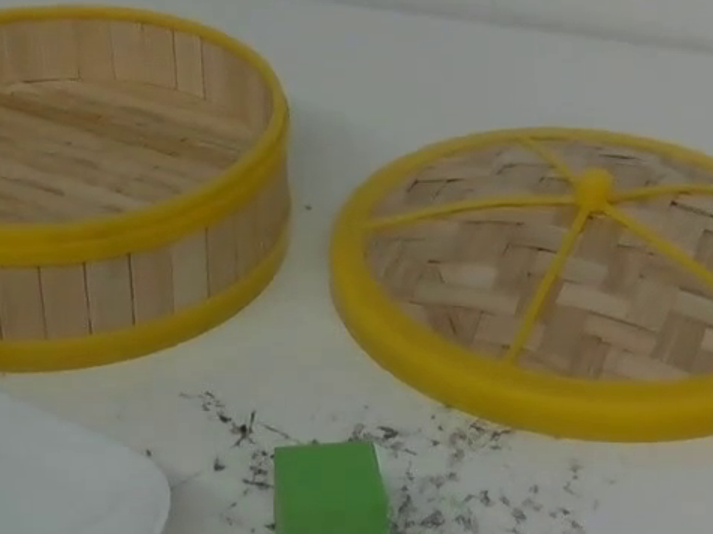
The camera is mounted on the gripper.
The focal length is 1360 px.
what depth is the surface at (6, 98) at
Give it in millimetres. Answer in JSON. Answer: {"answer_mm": 683}
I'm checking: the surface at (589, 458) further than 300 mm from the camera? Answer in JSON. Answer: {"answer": true}
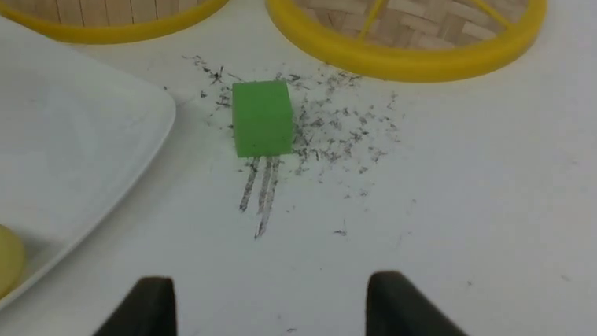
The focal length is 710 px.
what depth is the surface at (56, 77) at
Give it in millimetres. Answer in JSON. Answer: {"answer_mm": 485}
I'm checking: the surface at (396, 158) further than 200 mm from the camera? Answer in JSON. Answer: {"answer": true}
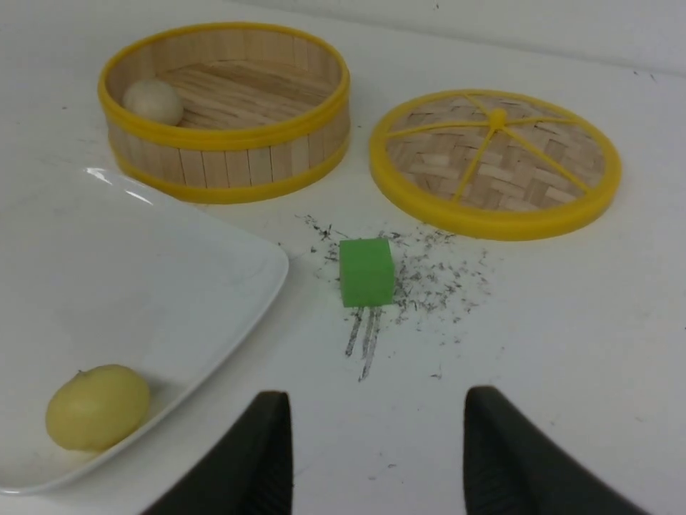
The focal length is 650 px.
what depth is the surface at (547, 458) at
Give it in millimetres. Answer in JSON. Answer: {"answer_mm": 89}
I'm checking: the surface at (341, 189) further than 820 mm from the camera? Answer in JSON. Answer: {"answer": false}
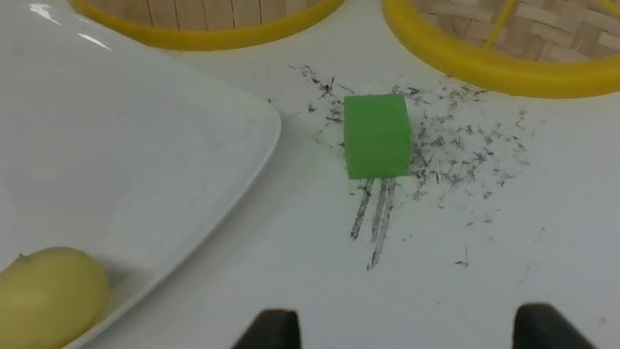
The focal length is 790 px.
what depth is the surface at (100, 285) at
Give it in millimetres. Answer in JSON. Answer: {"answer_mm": 368}
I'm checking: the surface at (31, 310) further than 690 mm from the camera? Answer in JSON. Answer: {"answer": false}
